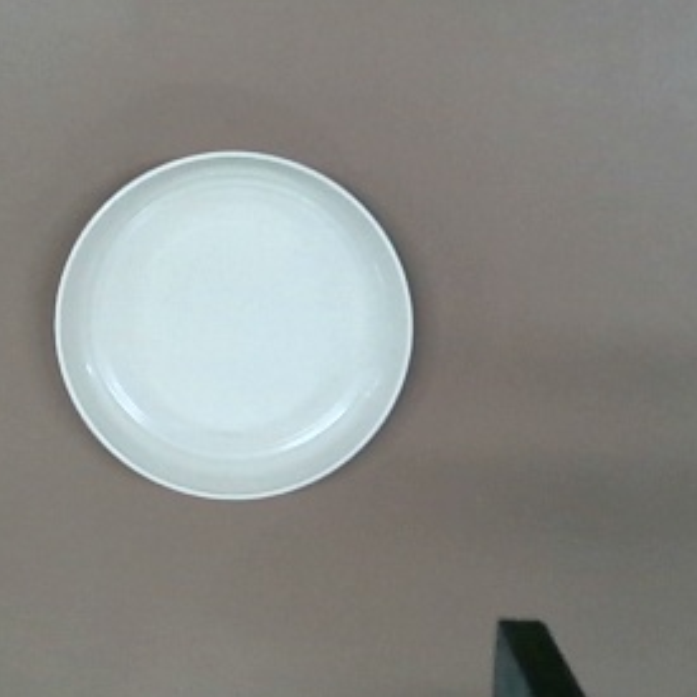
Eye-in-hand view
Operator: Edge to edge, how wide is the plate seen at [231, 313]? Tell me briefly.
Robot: Probably around 19.8 centimeters.
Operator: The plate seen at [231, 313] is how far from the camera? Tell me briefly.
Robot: About 56.3 centimeters.
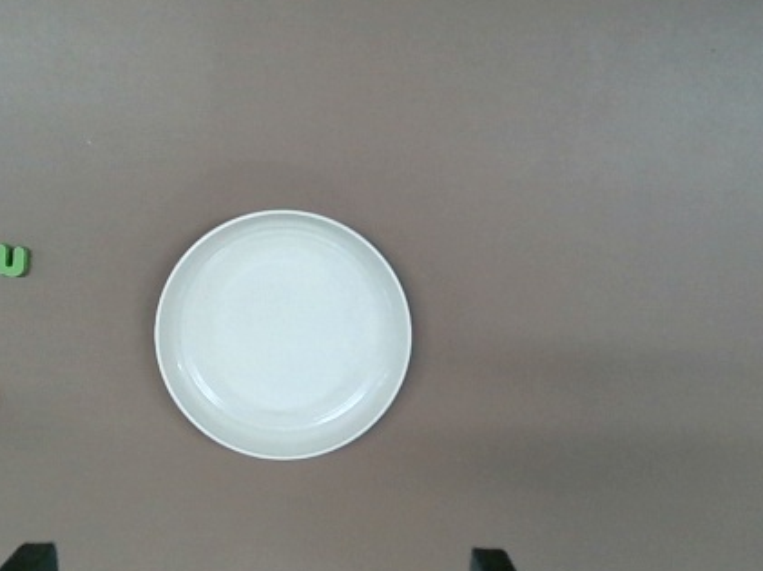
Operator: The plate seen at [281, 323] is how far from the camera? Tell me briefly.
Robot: About 56.1 centimeters.
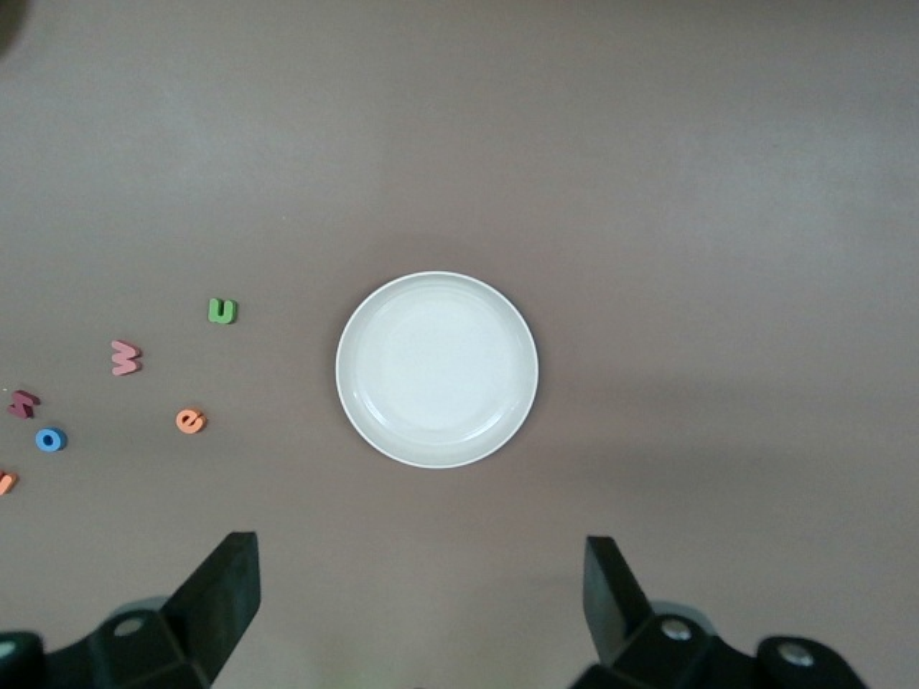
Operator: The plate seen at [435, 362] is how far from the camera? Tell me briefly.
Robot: About 56.4 centimeters.
